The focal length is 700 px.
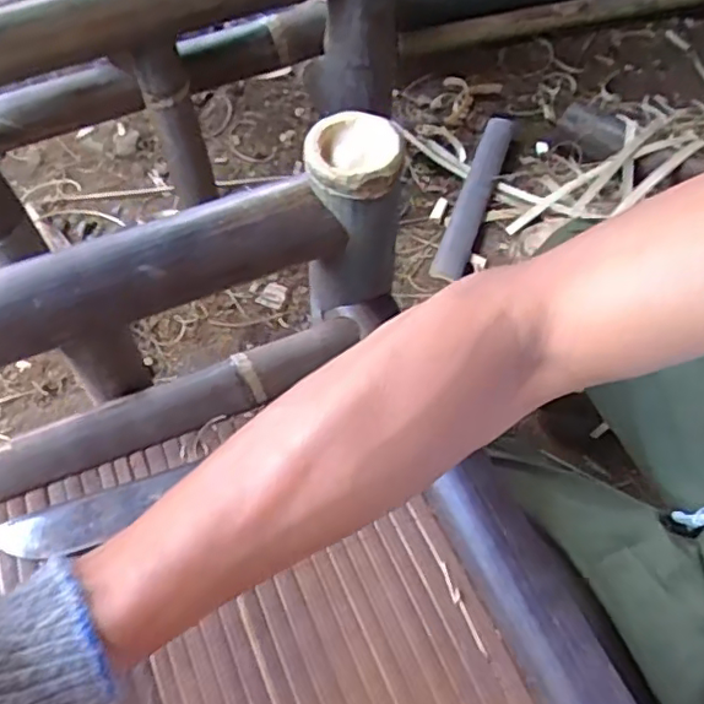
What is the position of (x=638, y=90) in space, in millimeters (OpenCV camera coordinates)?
(500, -457, 1243)

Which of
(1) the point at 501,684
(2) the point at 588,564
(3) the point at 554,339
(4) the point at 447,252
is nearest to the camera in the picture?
(3) the point at 554,339

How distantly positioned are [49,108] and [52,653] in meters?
0.642

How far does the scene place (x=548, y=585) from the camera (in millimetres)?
485

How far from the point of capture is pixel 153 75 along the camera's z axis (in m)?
0.698

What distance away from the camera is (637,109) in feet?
3.914

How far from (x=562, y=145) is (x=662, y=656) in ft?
2.849

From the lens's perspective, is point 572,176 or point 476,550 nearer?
point 476,550

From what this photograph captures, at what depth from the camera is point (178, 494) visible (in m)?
0.298

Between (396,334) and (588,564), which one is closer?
(396,334)

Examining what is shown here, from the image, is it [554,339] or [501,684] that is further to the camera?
[501,684]

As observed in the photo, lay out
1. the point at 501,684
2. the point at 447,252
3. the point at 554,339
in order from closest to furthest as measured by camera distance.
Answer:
the point at 554,339 < the point at 501,684 < the point at 447,252

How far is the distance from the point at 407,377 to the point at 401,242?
77.5 cm

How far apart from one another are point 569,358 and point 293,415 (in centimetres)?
11.9

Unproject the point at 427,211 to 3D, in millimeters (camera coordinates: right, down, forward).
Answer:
(115, -214, 1080)

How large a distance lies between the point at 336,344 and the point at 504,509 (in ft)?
0.624

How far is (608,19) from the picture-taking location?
4.304ft

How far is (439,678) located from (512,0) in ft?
3.905

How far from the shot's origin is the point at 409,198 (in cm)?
108.3

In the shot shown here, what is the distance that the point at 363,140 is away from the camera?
50.6 cm

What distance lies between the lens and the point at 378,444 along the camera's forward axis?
29.1 centimetres

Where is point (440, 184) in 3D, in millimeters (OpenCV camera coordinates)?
(140, -262, 1112)

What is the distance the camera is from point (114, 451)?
54.0 centimetres
